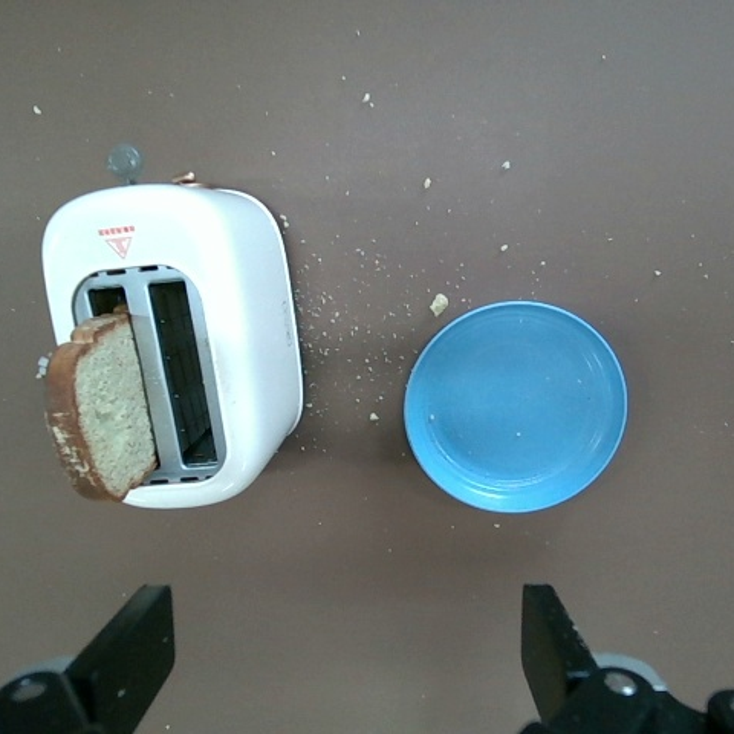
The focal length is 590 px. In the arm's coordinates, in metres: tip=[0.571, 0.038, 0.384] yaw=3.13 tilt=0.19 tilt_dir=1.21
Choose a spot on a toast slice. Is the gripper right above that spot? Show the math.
Toast slice: at (98, 419)
Where the gripper would land: (403, 328)
Error right in the image ≈ -0.171 m
Error up in the image ≈ -0.010 m
Image right, in the arm's axes = (cos(yaw), sin(yaw)) = (cos(3.13), sin(3.13)) = (-1.000, 0.012)
Image up, in the arm's axes = (-sin(yaw), cos(yaw)) = (-0.012, -1.000)
Move = error right · image right + error up · image up = -0.171 · (-1.000, 0.012) + (-0.010) · (-0.012, -1.000) = (0.171, 0.008) m
Goal = tip + move = (0.571, 0.038) + (0.171, 0.008) = (0.742, 0.046) m
Distance to move = √(0.171² + 0.008²) = 0.171 m
Lined up (within 0.02 m)? 0.171 ≥ 0.02, so no
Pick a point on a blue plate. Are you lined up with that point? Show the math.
Blue plate: at (516, 393)
Where the gripper would land: (403, 328)
Error right in the image ≈ 0.103 m
Error up in the image ≈ -0.060 m
Image right, in the arm's axes = (cos(yaw), sin(yaw)) = (cos(3.13), sin(3.13)) = (-1.000, 0.012)
Image up, in the arm's axes = (-sin(yaw), cos(yaw)) = (-0.012, -1.000)
Move = error right · image right + error up · image up = 0.103 · (-1.000, 0.012) + (-0.060) · (-0.012, -1.000) = (-0.102, 0.061) m
Goal = tip + move = (0.571, 0.038) + (-0.102, 0.061) = (0.469, 0.099) m
Distance to move = √((-0.102)² + 0.061²) = 0.119 m
Lined up (within 0.02 m)? 0.119 ≥ 0.02, so no
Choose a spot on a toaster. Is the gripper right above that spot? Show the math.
Toaster: at (187, 253)
Where the gripper would land: (403, 328)
Error right in the image ≈ -0.130 m
Error up in the image ≈ 0.081 m
Image right, in the arm's axes = (cos(yaw), sin(yaw)) = (cos(3.13), sin(3.13)) = (-1.000, 0.012)
Image up, in the arm's axes = (-sin(yaw), cos(yaw)) = (-0.012, -1.000)
Move = error right · image right + error up · image up = -0.130 · (-1.000, 0.012) + 0.081 · (-0.012, -1.000) = (0.129, -0.083) m
Goal = tip + move = (0.571, 0.038) + (0.129, -0.083) = (0.700, -0.045) m
Distance to move = √(0.129² + (-0.083)²) = 0.153 m
Lined up (within 0.02 m)? 0.153 ≥ 0.02, so no
